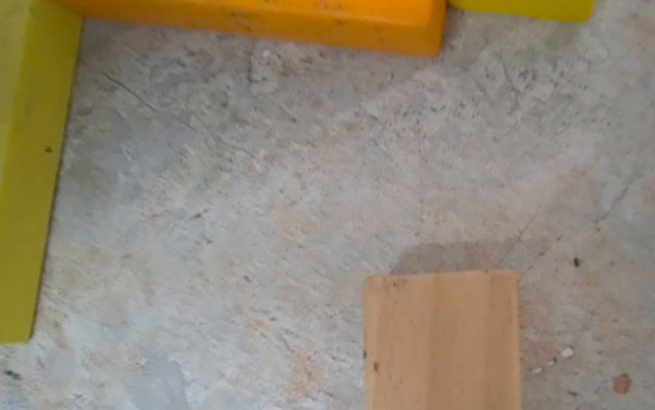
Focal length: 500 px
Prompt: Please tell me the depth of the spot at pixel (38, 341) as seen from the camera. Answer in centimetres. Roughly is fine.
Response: 14 cm.

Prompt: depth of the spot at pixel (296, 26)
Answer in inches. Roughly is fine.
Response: 5 in.

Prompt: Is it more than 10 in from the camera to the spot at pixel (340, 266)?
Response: No.

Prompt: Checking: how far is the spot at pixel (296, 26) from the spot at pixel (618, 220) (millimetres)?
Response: 78 mm.

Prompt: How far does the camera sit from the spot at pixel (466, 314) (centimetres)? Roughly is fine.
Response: 9 cm.

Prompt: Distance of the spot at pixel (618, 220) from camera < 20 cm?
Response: Yes.

